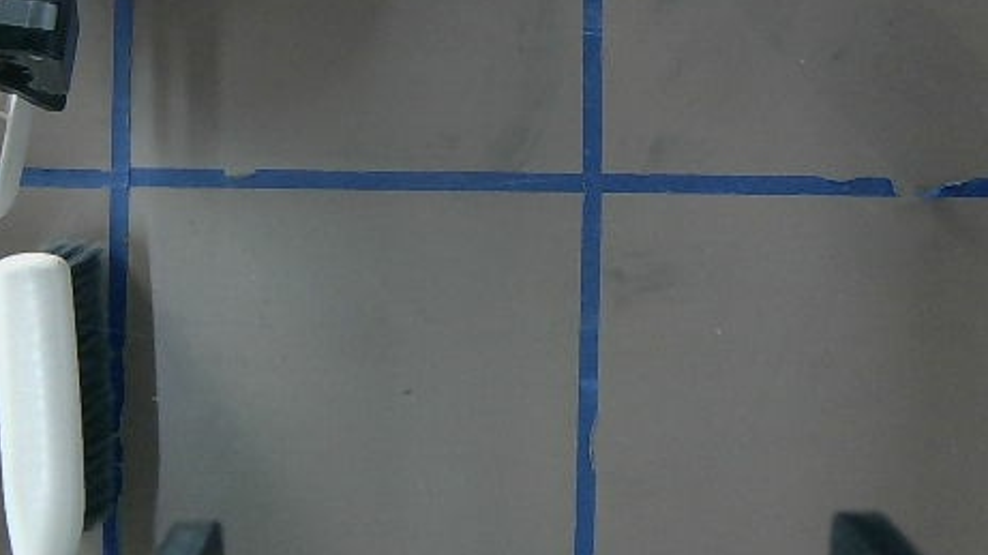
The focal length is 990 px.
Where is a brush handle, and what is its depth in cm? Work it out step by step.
Location: (31, 286)
Edges: (0, 458), (82, 453)
Apparent size = √((82 - 0)² + (458 - 453)²) = 82 px
Physical size ≈ 3.6 cm
Distance from the camera = focal length · physical size / apparent size = 990 · 3.6 / 82 = 43.5 cm
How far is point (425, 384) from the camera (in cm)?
50.9
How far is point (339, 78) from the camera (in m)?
0.510
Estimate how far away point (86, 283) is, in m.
0.496
